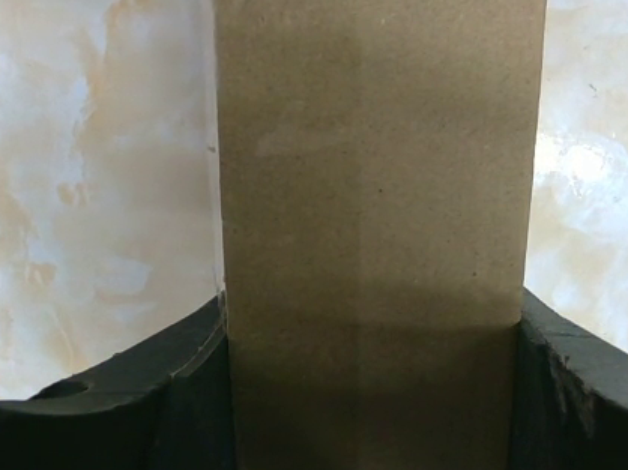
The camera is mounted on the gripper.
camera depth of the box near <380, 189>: 3.6 in
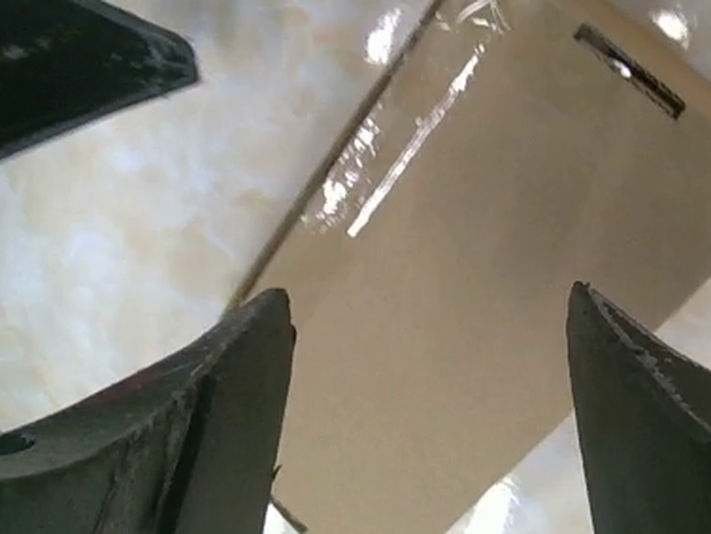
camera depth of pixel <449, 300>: 7.7 in
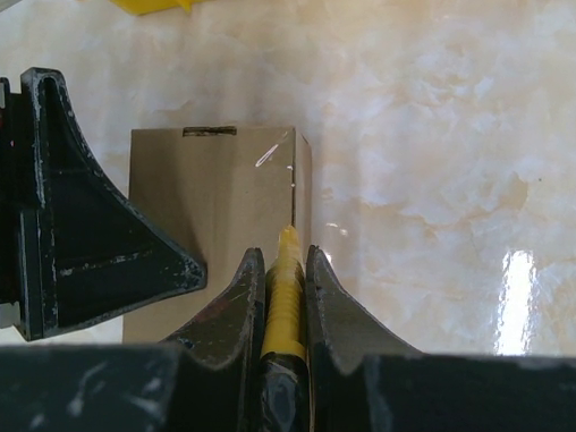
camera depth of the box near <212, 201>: 9.1 in
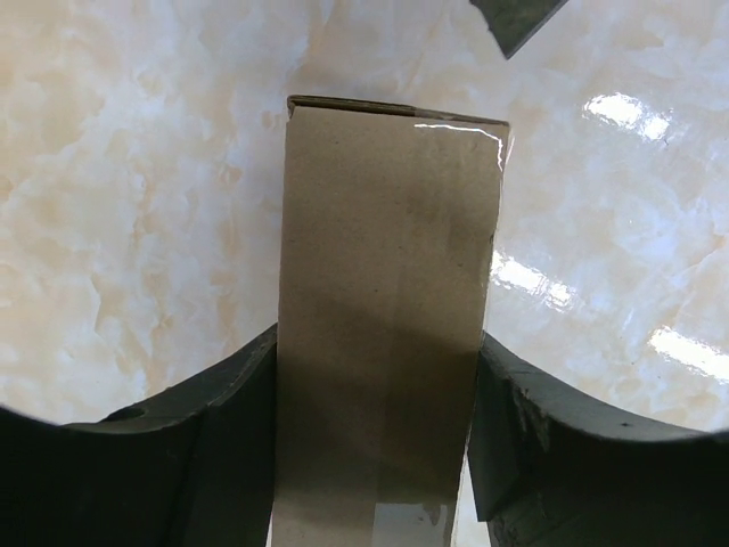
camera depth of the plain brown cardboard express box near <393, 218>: 4.1 in
